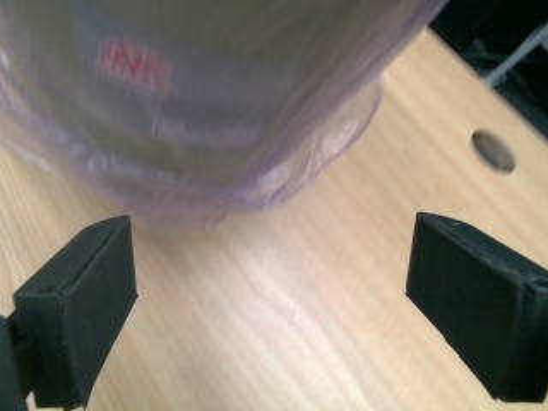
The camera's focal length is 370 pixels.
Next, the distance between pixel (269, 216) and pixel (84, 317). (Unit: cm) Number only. 18
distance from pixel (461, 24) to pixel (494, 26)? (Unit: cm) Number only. 25
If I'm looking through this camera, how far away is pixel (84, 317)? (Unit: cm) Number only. 7
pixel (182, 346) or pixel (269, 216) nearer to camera pixel (182, 346)
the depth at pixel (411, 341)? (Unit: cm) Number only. 24
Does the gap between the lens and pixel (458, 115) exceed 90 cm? nope
